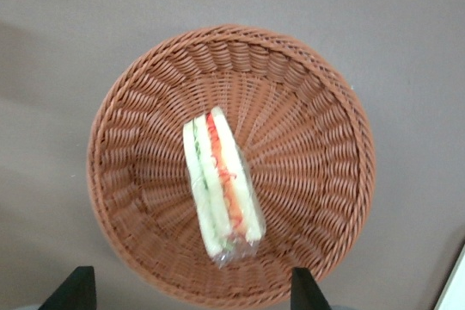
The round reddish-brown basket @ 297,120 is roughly 28.9 cm across.
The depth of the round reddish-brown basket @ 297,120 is 36.4 cm.
